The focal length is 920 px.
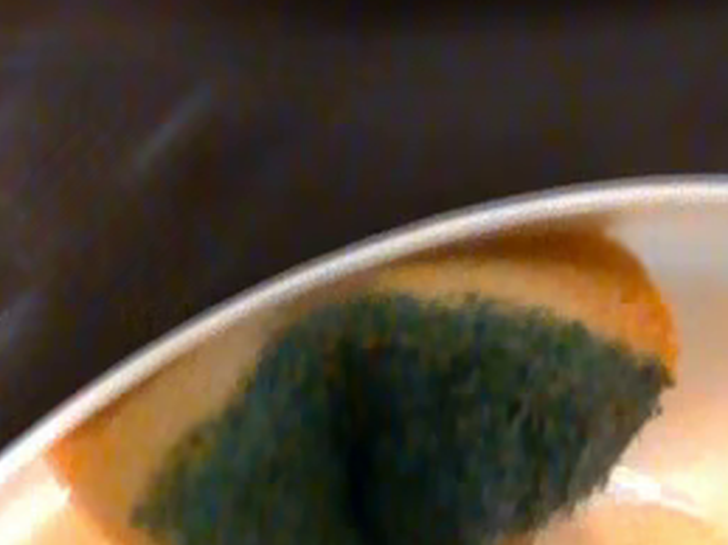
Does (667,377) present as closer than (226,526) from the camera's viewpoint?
No

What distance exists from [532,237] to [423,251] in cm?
1.5

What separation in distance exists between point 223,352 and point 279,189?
0.018 metres

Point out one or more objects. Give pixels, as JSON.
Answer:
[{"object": "green-and-yellow sponge", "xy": [392, 439]}]

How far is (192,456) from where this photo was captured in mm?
92

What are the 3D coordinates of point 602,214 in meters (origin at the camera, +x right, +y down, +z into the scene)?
(0.028, -0.007, 0.105)

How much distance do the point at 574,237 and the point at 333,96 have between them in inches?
1.28

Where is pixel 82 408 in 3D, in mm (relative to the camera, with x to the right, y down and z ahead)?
(-28, 14, 93)

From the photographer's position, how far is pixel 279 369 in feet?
0.297

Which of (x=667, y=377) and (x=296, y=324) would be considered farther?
(x=667, y=377)

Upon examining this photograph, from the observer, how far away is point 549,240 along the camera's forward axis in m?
0.105

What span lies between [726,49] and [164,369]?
73mm

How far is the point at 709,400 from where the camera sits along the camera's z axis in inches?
4.55

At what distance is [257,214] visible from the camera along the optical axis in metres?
0.097

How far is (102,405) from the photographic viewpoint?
93mm

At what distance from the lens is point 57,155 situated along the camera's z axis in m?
0.092

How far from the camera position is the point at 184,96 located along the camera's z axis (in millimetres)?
94
